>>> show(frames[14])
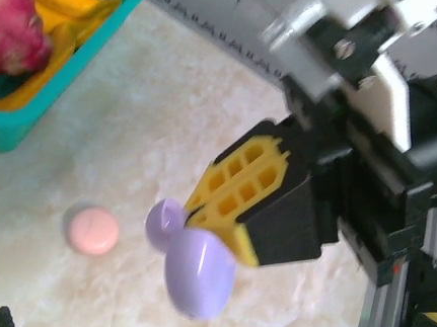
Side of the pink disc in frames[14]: left.
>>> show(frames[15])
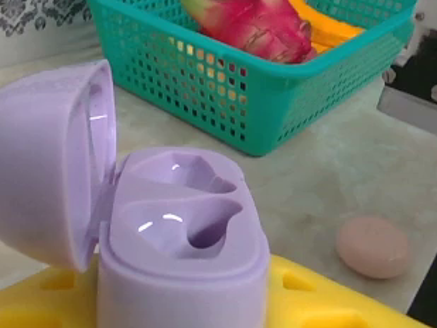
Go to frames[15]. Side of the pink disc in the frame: right.
